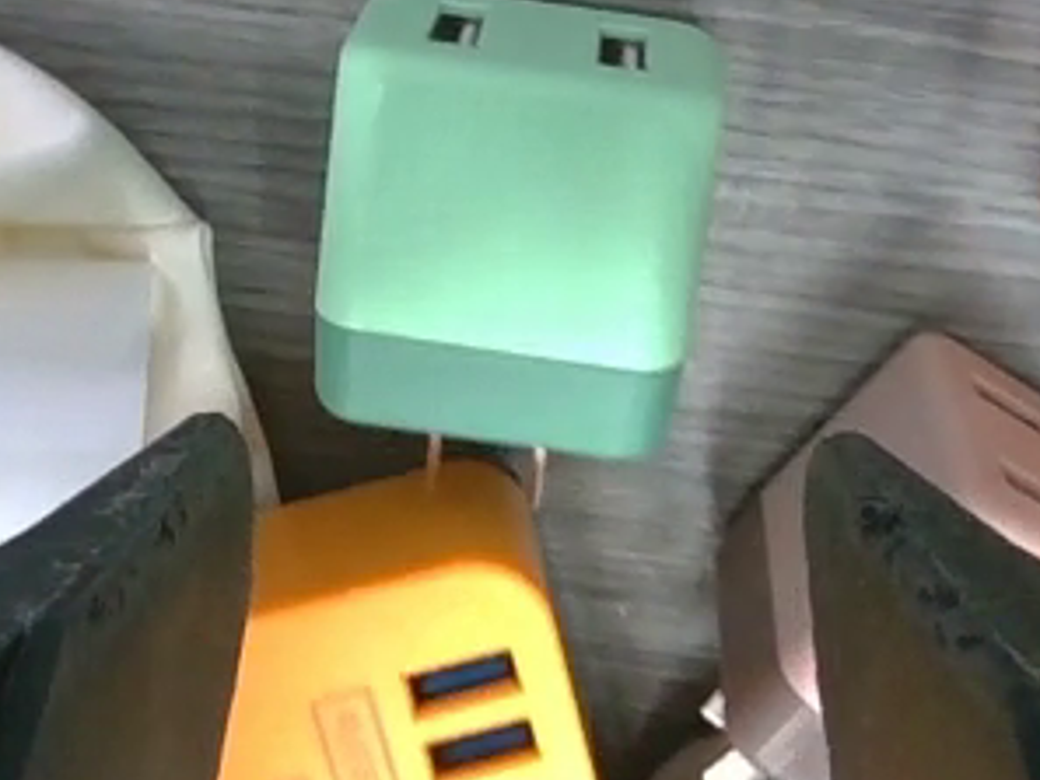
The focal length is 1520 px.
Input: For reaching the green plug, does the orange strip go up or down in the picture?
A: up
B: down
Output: A
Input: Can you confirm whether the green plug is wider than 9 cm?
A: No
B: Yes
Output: A
